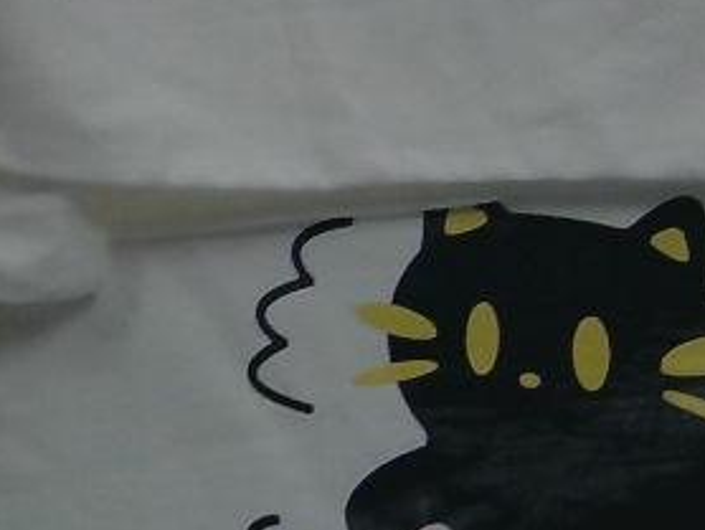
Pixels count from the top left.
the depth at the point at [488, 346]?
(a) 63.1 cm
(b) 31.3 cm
b
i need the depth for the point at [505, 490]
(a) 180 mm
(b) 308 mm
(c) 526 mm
b
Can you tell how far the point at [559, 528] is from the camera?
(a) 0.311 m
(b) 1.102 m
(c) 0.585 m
a
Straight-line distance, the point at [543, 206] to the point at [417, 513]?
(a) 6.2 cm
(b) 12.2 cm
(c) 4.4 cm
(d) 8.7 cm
d
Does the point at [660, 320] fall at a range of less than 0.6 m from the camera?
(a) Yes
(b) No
a
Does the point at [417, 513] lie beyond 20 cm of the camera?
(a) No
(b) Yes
b
